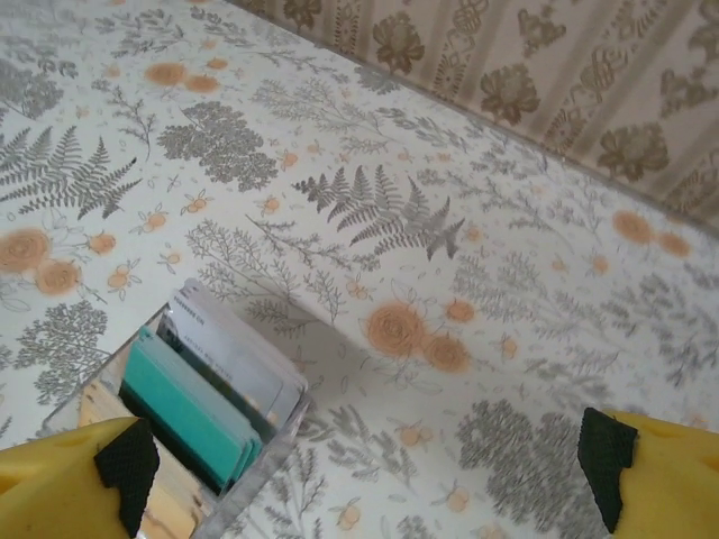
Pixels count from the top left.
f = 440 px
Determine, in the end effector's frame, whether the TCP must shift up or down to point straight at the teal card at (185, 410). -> down
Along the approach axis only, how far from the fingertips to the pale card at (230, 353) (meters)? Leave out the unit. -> 0.127
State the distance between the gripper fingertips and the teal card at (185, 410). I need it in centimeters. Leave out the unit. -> 16.9
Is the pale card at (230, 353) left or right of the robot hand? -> left
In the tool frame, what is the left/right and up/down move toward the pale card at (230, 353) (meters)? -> left: 0.072, down: 0.070
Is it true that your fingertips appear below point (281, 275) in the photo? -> yes
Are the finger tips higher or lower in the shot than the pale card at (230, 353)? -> lower
